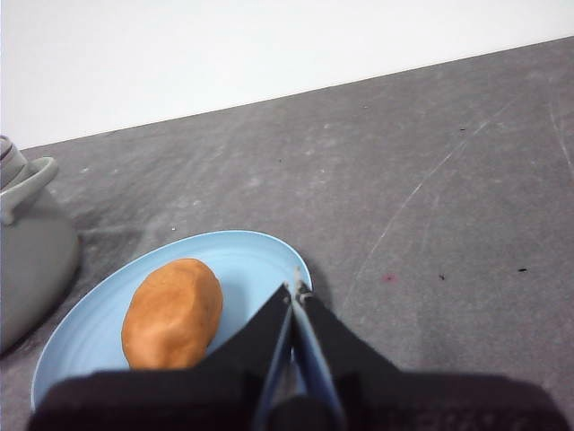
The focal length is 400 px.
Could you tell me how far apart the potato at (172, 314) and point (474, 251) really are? 22.0 cm
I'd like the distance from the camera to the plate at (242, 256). 35.9 cm
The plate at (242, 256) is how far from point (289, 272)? 5.7 cm
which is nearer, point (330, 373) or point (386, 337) Point (330, 373)
